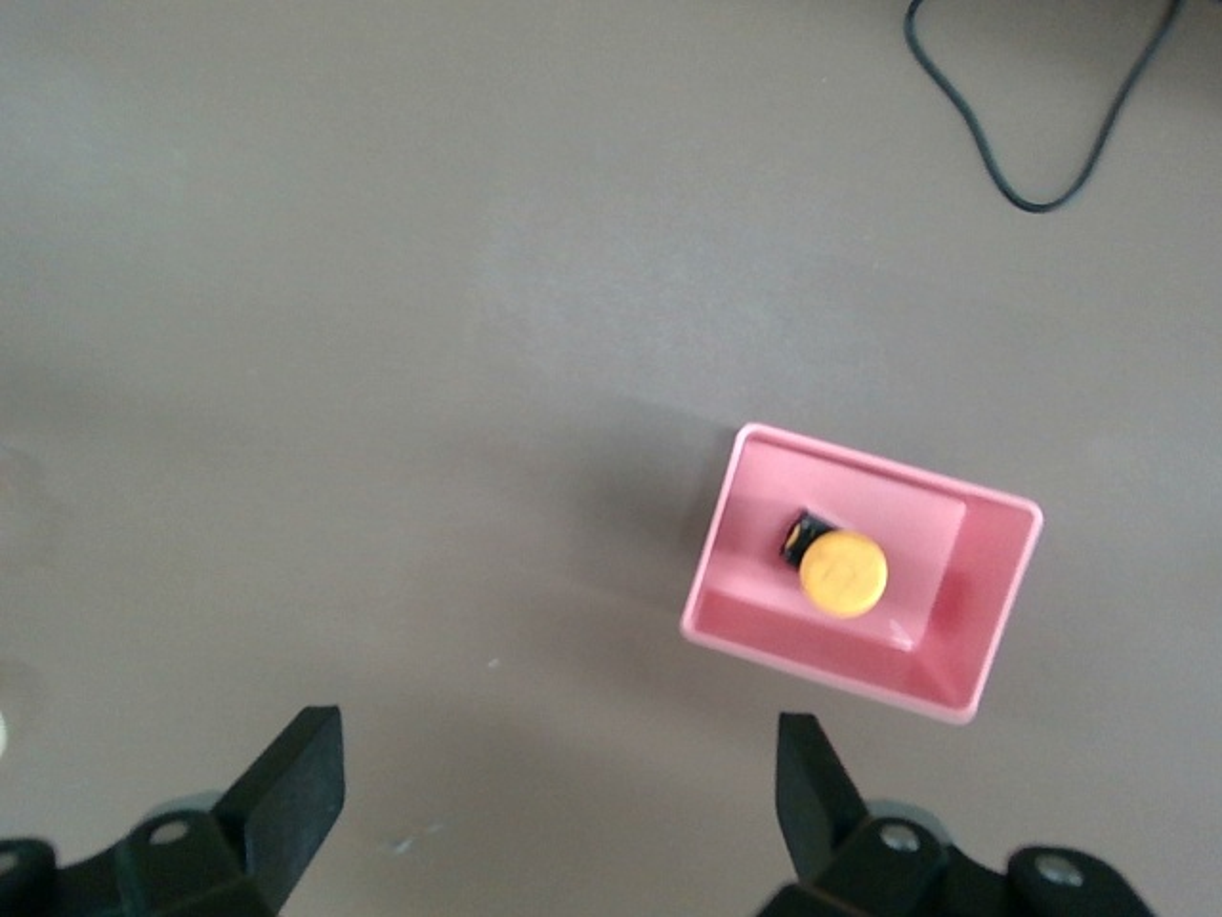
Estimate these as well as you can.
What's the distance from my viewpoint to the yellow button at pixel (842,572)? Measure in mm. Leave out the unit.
331
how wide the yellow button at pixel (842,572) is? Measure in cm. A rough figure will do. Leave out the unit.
4
